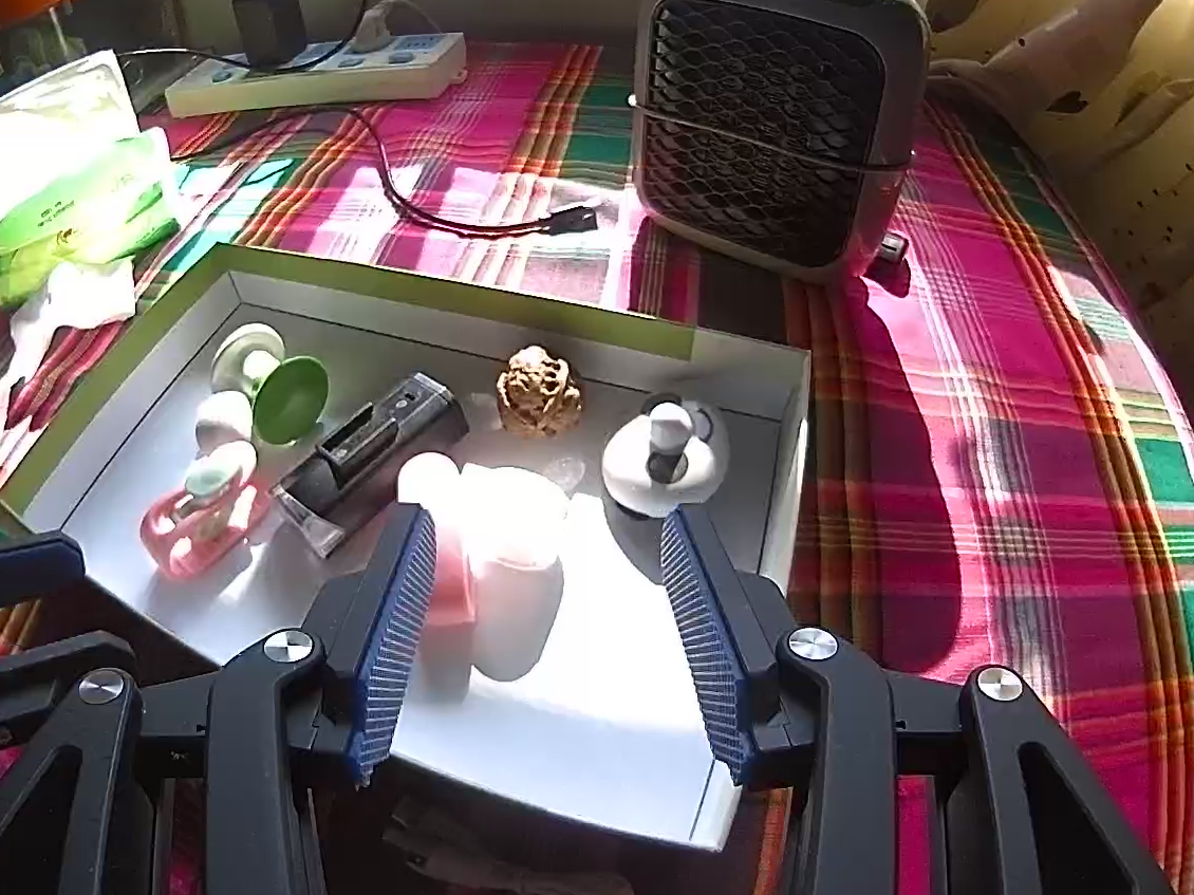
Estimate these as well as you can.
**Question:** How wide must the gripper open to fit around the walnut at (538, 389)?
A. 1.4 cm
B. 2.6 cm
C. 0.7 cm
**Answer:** B. 2.6 cm

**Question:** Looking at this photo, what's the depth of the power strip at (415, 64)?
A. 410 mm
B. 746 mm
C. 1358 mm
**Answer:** A. 410 mm

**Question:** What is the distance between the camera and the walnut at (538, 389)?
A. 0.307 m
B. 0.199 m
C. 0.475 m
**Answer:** B. 0.199 m

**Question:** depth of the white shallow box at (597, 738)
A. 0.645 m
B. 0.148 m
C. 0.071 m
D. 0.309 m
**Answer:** B. 0.148 m

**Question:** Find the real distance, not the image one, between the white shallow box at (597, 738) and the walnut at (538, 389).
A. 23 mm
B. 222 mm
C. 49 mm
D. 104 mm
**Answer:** D. 104 mm

